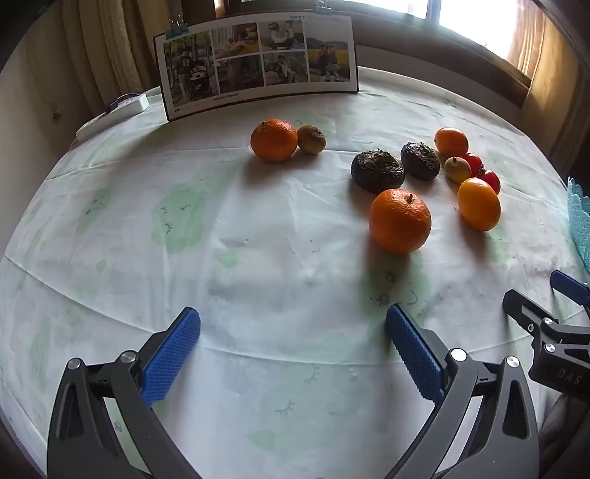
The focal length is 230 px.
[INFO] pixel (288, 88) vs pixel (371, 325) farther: pixel (288, 88)
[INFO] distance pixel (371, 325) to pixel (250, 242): 0.085m
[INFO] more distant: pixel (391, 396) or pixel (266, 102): pixel (266, 102)
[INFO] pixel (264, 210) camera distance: 0.151m
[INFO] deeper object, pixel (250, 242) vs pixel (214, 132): pixel (214, 132)
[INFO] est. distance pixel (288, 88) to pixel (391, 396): 0.354m
